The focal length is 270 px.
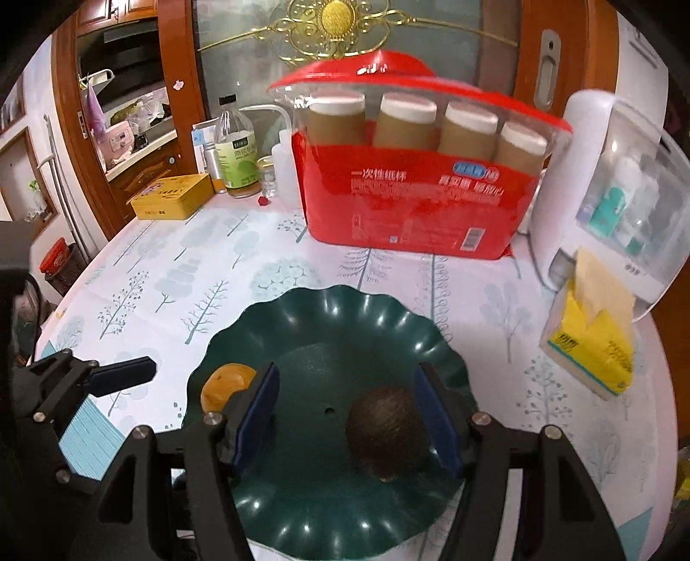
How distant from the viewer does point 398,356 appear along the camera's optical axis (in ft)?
0.76

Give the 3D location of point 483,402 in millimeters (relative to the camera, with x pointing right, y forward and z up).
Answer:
(128, 207, -98)

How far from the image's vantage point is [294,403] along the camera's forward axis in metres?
0.21

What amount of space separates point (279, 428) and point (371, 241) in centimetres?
24.1

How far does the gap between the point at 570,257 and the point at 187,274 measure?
19.83 inches

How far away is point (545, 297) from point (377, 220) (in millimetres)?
252

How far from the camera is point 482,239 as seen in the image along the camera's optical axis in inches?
11.70

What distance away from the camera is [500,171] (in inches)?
8.44

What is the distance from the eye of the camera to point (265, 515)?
0.454 ft

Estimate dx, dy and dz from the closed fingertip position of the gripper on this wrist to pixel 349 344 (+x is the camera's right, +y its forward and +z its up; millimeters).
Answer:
(2, 113, -8)

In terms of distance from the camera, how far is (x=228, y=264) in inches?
12.90

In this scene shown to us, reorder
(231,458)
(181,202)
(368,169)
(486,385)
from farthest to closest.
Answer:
(181,202), (368,169), (486,385), (231,458)

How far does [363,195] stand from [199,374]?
24.1cm

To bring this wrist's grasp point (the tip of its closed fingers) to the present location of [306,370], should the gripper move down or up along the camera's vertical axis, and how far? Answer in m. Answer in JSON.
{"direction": "down", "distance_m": 0.029}

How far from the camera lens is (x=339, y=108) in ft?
0.65

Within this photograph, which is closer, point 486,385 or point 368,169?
point 486,385

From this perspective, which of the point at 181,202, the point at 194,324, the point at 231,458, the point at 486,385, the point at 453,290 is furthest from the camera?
the point at 181,202

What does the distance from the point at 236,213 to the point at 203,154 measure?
0.533 ft

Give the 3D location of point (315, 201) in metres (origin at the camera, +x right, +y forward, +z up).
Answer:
(-0.035, 0.291, 0.111)

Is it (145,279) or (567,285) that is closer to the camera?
(567,285)

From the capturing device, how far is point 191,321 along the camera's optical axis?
0.877 ft

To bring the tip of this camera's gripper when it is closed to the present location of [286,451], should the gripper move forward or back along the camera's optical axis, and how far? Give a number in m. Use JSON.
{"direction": "forward", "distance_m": 0.052}

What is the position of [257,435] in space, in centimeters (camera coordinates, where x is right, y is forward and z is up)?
(-3.2, 8.2, -5.0)

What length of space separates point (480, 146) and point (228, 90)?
50.0cm

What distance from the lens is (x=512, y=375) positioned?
222mm

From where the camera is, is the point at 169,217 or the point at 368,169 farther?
the point at 169,217

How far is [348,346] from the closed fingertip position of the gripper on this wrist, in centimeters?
11.2
